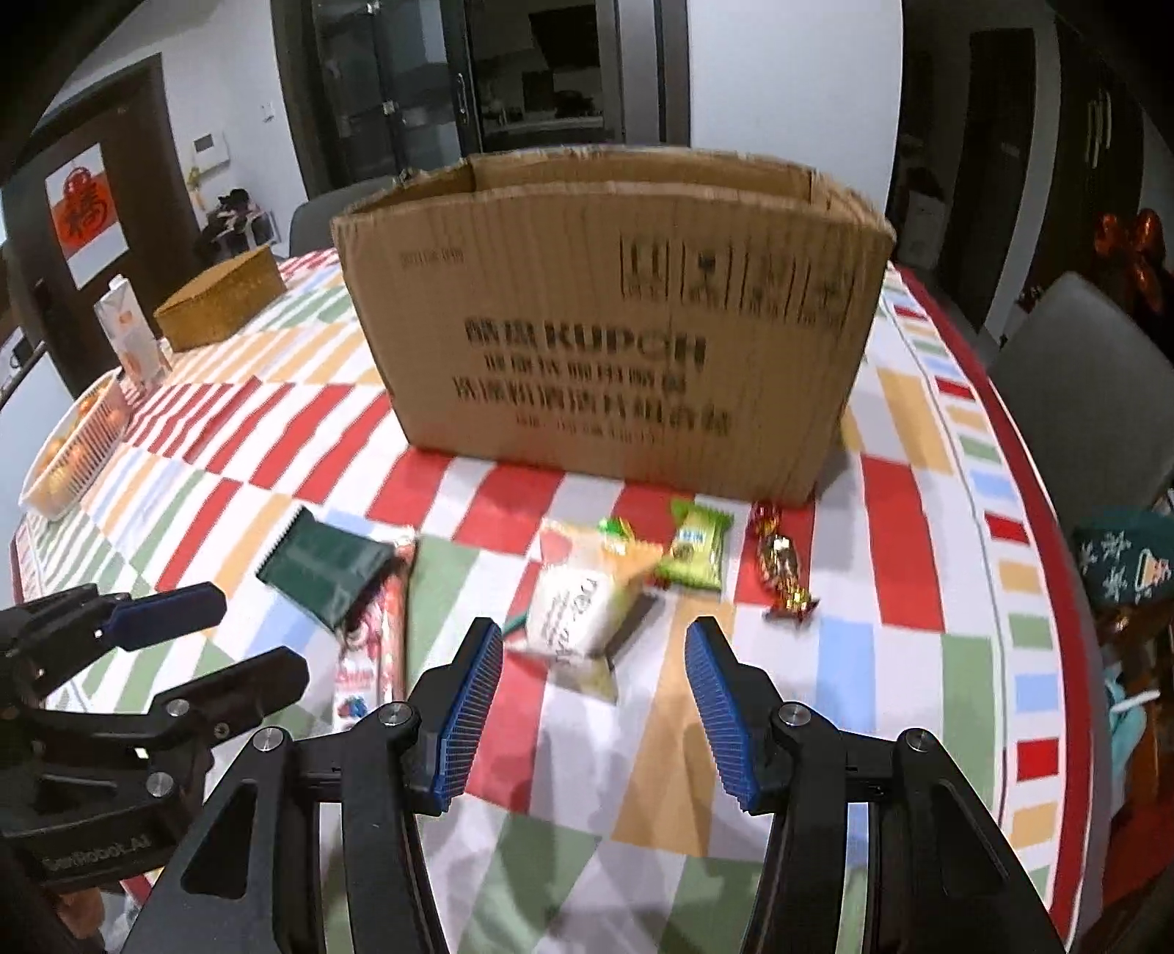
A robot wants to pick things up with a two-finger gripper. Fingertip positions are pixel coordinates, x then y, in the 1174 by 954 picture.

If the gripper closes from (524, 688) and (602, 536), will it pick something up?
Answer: Yes

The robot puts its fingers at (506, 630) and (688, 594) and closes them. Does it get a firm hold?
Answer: Yes

